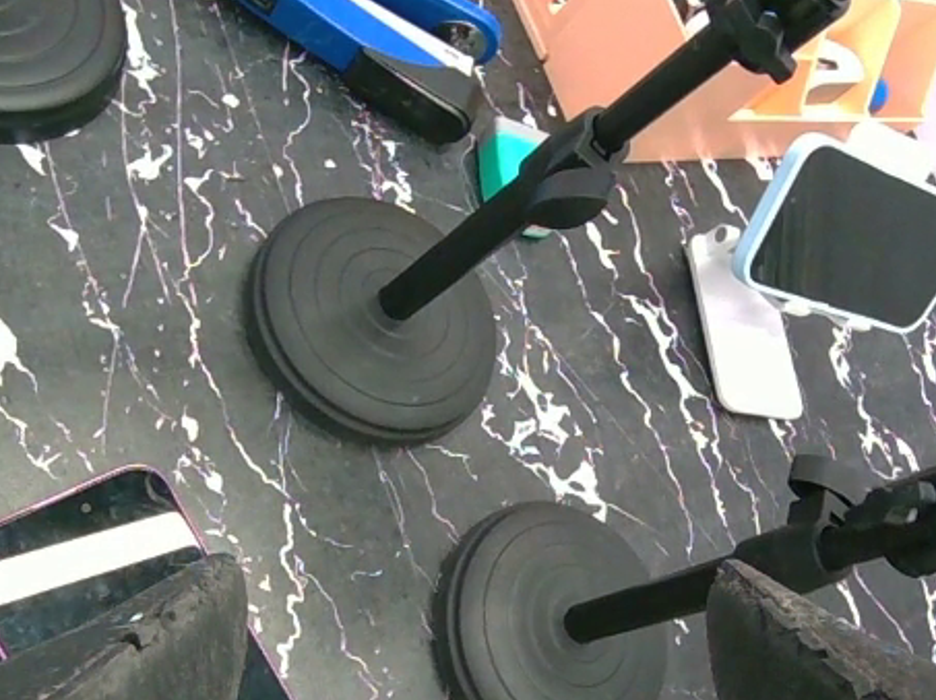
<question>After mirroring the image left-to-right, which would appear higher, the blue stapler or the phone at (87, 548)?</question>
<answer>the blue stapler</answer>
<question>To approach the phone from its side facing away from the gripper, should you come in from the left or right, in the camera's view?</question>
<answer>left</answer>
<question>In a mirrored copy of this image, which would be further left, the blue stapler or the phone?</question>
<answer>the blue stapler</answer>
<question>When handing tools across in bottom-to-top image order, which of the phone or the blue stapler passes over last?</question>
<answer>the blue stapler</answer>
